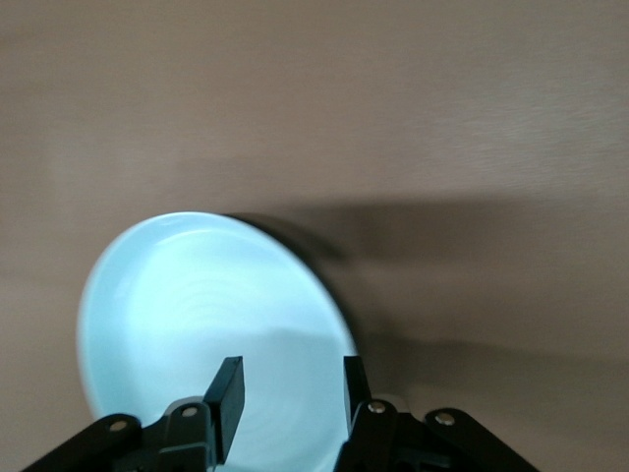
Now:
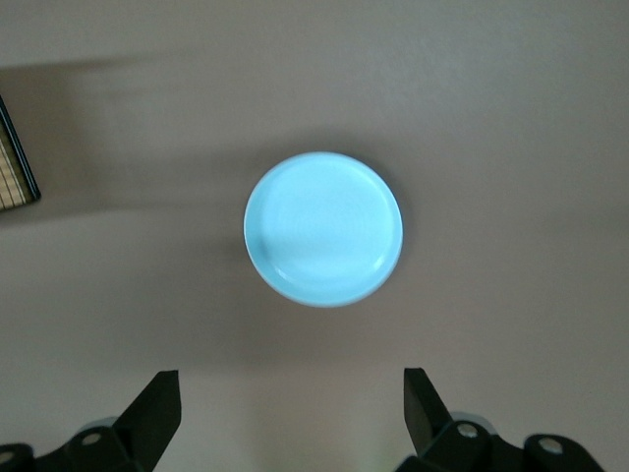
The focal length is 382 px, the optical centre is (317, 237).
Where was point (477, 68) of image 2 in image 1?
[578, 20]
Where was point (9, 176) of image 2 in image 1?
out of view
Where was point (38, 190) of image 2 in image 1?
out of view
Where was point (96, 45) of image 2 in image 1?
out of view
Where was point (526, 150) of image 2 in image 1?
out of view
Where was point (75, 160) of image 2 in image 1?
out of view
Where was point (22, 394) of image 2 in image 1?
out of view
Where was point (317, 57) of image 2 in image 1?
[222, 24]
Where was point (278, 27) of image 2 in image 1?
out of view
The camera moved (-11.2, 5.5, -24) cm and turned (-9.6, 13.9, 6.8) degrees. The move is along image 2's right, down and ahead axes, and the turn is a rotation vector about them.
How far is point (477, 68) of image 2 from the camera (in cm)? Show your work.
In image 1: (578, 20)
Lens distortion: small
Without the rotation = (578, 20) rotated by (9.6, -13.9, -6.8) degrees = (451, -65)
Disparity in y = -65 - 68 = -133 px
Pixels from centre = -65 - 237 = -302 px
Depth = (focal length × move down - pixels from centre × move ahead) / disparity = (382 × 5.5 - (-302) × (-24)) / (-133) = (2101 - 7248) / (-133) = -5147 / (-133) = 38.7 cm
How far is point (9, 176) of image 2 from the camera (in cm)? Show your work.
In image 1: out of view, so can't triangulate
Estimated depth ≈ 44.7 cm
